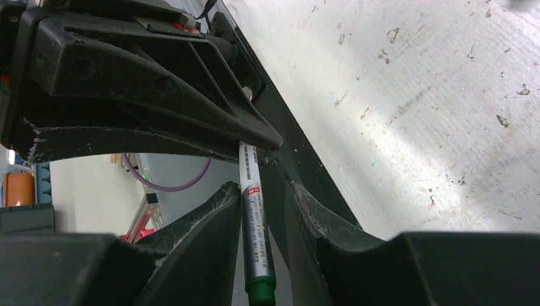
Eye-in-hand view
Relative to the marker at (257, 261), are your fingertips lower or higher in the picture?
Higher.
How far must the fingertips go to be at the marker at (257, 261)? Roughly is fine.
Approx. 51 mm.
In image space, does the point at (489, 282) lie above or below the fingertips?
Below.
